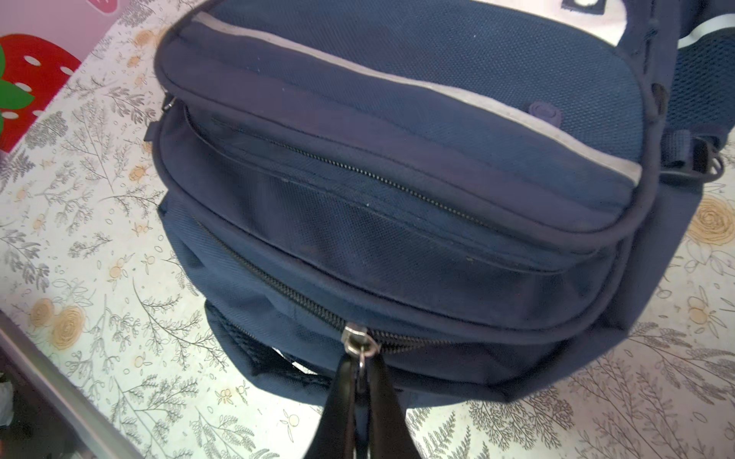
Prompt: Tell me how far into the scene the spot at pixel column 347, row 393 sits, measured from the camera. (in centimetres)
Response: It's roughly 7.3 centimetres from the lens.

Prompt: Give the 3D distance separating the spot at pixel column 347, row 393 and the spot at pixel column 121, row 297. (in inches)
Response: Around 12.1 inches.

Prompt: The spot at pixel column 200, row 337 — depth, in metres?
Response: Roughly 0.237 metres from the viewpoint.

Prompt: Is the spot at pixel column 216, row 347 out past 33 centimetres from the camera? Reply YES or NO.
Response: NO

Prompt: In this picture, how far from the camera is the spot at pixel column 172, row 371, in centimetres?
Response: 23.3 centimetres.

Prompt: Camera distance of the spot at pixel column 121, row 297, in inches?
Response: Close to 10.3 inches.

